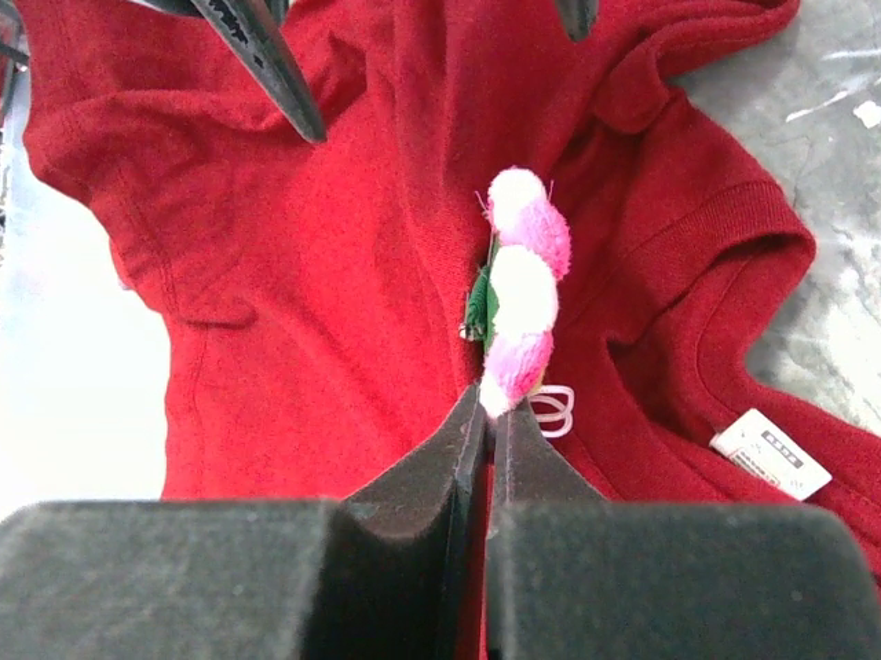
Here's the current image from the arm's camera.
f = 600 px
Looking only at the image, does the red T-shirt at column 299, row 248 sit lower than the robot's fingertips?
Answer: no
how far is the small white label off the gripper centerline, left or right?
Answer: right by 2.7 inches
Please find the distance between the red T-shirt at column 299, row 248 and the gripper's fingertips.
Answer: 7.8 inches
